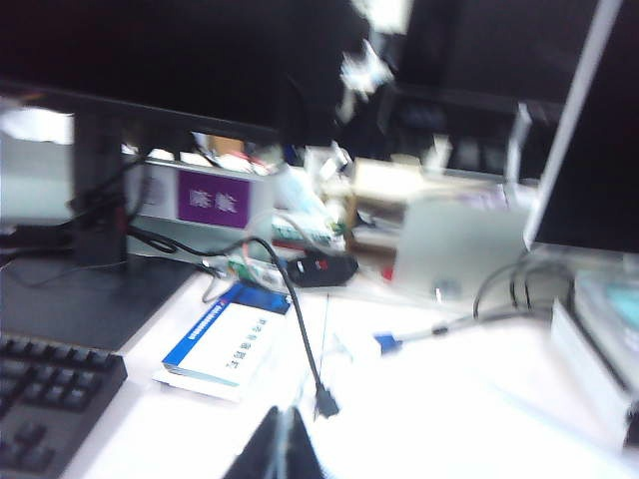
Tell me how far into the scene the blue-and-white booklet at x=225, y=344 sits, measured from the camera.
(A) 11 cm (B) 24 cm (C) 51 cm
(C)
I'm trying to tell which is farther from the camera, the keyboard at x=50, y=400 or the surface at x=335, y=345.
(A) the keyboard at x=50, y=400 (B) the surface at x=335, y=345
(B)
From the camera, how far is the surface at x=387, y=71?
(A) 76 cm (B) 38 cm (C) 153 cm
(A)
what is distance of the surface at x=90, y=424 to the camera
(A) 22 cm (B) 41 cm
(B)
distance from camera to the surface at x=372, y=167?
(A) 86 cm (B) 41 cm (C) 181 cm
(A)
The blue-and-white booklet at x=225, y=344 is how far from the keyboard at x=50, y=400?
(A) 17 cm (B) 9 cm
(A)
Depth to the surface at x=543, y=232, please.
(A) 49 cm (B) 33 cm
(A)
